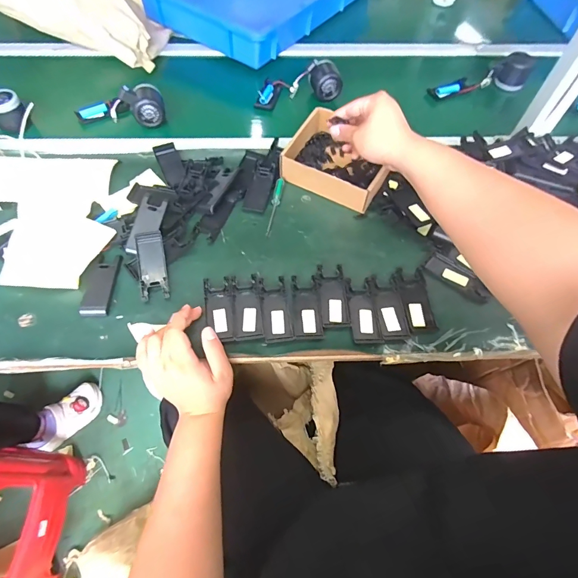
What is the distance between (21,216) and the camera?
0.566 m

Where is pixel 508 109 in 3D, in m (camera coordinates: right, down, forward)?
(0.497, -0.403, 0.867)

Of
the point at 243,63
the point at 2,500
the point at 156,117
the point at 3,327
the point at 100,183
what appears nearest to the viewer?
the point at 3,327

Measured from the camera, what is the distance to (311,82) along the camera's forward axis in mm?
766

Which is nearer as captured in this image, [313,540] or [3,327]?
[313,540]

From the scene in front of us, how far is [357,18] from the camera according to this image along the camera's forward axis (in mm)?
1155

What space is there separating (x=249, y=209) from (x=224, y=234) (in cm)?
6.6

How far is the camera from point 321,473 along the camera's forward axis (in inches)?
22.95

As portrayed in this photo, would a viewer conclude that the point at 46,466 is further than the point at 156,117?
Yes

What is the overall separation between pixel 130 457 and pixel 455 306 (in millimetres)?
1028

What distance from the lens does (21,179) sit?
609mm

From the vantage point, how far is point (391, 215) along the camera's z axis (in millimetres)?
594

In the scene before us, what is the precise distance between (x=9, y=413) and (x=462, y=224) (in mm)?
1109

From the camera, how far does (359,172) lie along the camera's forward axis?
65.7 centimetres

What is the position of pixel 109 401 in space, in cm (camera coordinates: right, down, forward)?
(-58.3, 36.8, 114.1)

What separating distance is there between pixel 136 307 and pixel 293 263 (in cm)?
23.7

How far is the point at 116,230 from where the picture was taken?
21.89 inches

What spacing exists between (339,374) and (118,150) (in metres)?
0.565

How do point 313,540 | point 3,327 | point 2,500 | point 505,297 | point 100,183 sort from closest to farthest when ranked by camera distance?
1. point 313,540
2. point 505,297
3. point 3,327
4. point 100,183
5. point 2,500

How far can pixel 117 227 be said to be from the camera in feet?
1.829

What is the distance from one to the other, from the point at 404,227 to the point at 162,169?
0.420 m

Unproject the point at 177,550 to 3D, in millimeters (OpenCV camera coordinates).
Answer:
(-114, 267, 350)

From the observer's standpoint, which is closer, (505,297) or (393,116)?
(505,297)
